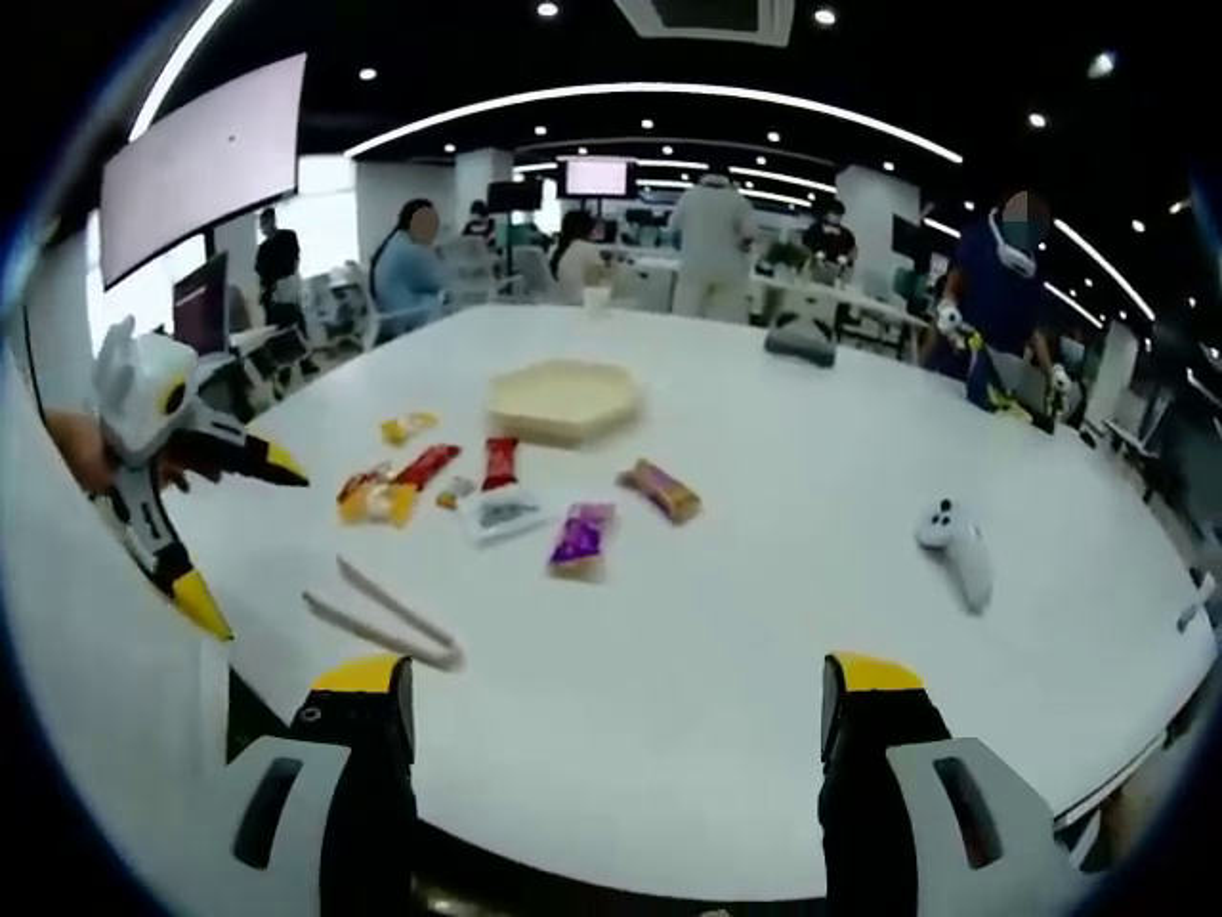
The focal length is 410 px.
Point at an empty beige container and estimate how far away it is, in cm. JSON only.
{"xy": [560, 398], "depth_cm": 55.5}
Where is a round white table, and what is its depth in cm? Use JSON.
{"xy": [764, 648], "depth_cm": 24.6}
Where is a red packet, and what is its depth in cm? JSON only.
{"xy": [424, 465], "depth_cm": 39.1}
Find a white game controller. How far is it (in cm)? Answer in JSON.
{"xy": [955, 545], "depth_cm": 29.0}
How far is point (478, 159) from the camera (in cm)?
451.6
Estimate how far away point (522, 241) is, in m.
3.41
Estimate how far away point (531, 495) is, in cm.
36.2
